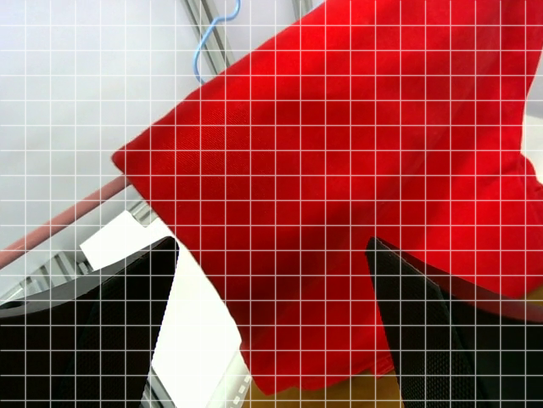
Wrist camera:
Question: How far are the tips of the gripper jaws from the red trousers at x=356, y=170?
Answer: about 5 cm

